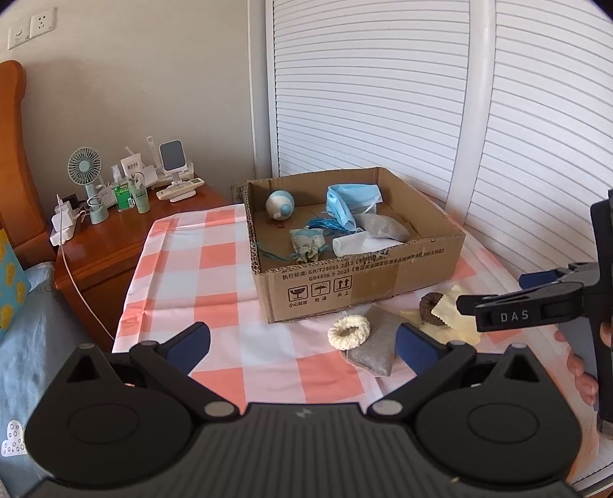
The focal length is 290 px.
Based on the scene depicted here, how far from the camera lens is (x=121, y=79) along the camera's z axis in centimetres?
62.6

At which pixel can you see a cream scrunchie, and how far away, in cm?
(349,331), 28.7 cm

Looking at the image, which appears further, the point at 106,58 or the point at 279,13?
the point at 279,13

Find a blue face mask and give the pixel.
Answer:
(351, 201)

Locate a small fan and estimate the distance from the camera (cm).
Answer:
(86, 172), 56.9 cm

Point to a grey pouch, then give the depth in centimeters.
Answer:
(379, 226), 38.2 centimeters

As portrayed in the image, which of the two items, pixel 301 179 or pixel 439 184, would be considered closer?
pixel 301 179

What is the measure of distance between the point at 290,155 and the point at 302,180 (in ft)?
1.848

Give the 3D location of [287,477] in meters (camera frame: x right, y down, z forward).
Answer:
(-0.003, 0.039, 0.040)

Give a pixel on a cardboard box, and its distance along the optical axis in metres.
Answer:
[345,284], 0.298 metres

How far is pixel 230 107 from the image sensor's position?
91.4 cm

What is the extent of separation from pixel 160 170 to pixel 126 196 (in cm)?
18.4

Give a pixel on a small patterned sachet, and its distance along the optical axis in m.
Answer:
[308, 247], 0.362 m

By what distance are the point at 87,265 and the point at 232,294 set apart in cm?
40.5

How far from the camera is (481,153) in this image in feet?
1.356

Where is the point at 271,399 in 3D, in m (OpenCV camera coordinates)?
(-0.029, 0.132, 0.242)

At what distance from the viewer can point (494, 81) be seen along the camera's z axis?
328 mm

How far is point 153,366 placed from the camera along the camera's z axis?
75 millimetres

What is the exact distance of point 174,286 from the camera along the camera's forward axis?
361mm

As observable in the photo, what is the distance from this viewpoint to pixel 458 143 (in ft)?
1.567

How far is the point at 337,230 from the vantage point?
429 mm

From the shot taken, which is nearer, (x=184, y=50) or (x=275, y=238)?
(x=275, y=238)

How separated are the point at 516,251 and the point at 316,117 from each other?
666 mm
